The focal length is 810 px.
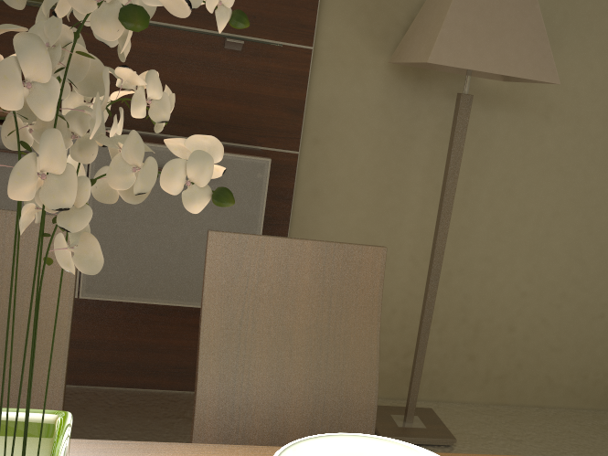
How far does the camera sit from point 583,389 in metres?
3.75

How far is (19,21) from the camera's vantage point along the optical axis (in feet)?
9.84

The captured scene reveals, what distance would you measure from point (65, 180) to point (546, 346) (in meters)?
3.47

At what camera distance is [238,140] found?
3208 mm

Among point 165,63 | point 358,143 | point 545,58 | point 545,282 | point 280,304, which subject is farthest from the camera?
point 545,282

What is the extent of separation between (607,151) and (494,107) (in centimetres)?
58

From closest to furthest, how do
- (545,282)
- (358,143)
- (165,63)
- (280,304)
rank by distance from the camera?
(280,304) < (165,63) < (358,143) < (545,282)

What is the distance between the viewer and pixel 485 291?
3559 millimetres

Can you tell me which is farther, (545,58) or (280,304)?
(545,58)

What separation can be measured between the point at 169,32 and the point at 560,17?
1.60 metres

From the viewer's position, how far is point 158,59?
10.2 feet

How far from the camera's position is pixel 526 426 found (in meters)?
3.47

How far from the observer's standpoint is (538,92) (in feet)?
11.2

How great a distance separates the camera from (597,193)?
356 cm

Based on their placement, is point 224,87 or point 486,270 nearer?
point 224,87

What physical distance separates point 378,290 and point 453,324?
2053 mm

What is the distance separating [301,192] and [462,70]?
81cm

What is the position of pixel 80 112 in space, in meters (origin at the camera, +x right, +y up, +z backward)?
(-0.15, 0.08, -0.56)

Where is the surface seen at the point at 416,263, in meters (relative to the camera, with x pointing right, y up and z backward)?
(0.49, -0.15, -3.48)

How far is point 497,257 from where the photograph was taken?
11.6 feet

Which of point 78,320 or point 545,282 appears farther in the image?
point 545,282

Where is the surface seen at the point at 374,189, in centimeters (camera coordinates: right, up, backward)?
(29, 16, -338)

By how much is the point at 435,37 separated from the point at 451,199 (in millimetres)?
634
